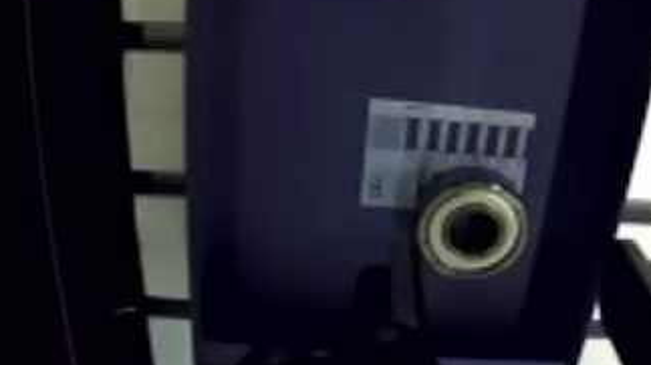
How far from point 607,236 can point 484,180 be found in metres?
0.041

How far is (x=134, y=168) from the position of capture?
24.8cm

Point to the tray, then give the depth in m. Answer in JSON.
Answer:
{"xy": [333, 9], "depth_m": 0.216}

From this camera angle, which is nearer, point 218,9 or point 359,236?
point 218,9

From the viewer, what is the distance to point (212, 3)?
0.210 m

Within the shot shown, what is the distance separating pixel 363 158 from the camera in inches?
9.27

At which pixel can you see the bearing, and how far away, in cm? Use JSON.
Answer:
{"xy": [472, 232], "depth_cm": 24.1}

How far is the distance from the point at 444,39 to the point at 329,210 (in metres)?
0.065

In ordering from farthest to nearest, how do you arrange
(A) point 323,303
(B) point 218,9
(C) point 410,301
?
1. (A) point 323,303
2. (B) point 218,9
3. (C) point 410,301

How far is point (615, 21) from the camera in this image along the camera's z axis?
0.677ft

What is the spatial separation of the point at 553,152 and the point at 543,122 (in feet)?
0.035

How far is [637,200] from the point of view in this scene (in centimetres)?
24.7

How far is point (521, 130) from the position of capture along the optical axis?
22.9 cm

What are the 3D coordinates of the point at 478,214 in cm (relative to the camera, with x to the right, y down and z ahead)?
(4.7, 1.0, 23.7)

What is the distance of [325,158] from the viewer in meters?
0.236

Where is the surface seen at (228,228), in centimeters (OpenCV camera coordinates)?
(-3.1, 1.5, 24.7)

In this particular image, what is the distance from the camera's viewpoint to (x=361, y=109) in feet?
0.751

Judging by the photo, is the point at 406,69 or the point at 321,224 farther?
the point at 321,224

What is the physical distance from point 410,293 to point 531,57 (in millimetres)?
98
